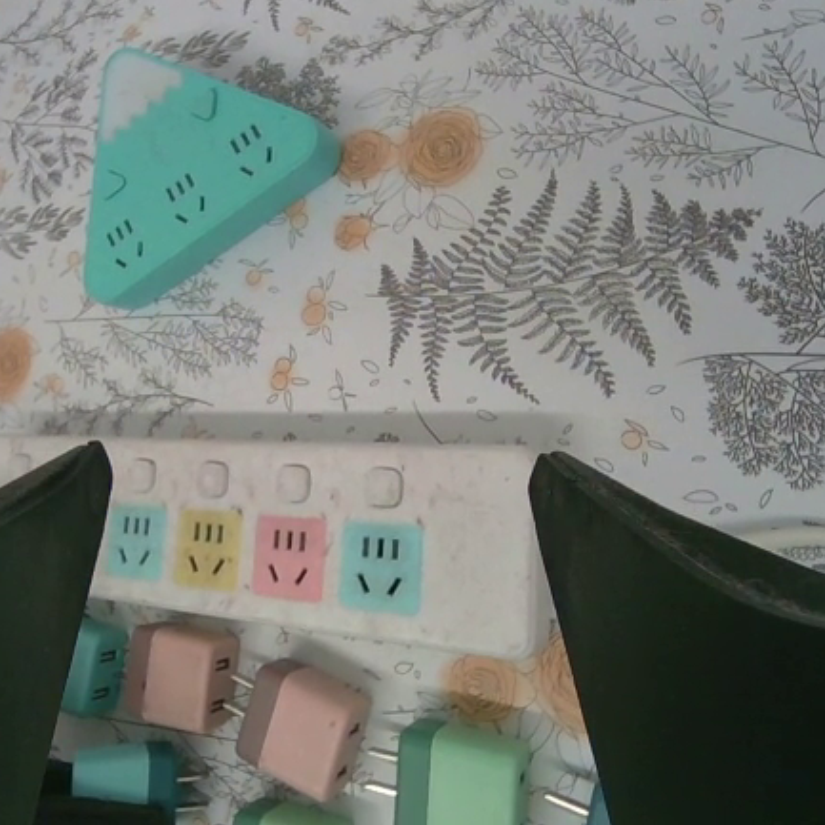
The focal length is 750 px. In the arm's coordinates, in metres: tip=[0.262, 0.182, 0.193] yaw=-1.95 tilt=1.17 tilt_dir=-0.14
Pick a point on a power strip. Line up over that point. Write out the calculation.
Power strip: at (456, 488)
Going straight down, the gripper lands at: (513, 507)
Gap right in the picture: about -0.021 m
Gap up in the picture: about 0.008 m
Picture right, in the arm's axes = (cos(yaw), sin(yaw)) = (cos(-1.95), sin(-1.95)) = (-0.370, -0.929)
Picture up, in the arm's axes = (-sin(yaw), cos(yaw)) = (0.929, -0.370)
Move = gap right * picture right + gap up * picture up = -0.021 * (-0.370, -0.929) + 0.008 * (0.929, -0.370) = (0.015, 0.017) m
Goal = tip + move = (0.262, 0.182) + (0.015, 0.017) = (0.277, 0.199) m
Distance to move = sqrt(0.015^2 + 0.017^2) = 0.023 m
Lined up already (within 0.02 m)? 0.023 >= 0.02, so no
